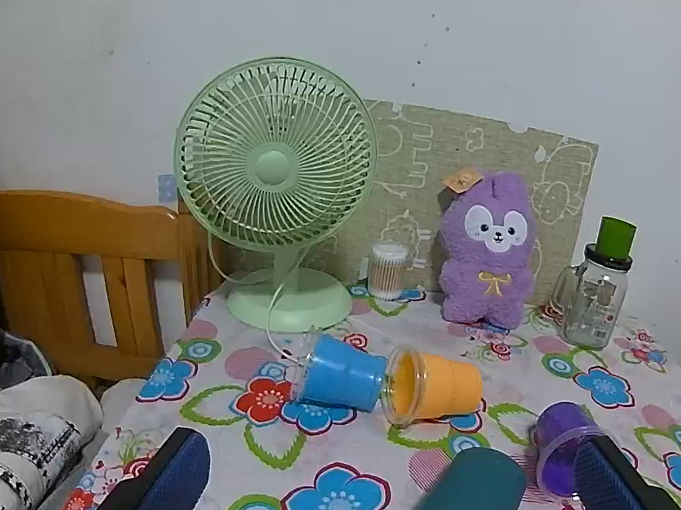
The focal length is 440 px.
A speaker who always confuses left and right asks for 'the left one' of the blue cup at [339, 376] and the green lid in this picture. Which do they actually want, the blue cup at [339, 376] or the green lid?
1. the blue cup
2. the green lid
2
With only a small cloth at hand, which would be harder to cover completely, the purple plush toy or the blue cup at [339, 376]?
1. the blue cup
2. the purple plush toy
2
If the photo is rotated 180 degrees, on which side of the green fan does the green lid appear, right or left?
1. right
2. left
2
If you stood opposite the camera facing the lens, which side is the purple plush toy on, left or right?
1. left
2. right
1
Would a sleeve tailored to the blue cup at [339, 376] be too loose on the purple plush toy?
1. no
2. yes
1
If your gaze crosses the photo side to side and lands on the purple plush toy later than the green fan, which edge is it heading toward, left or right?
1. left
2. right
2
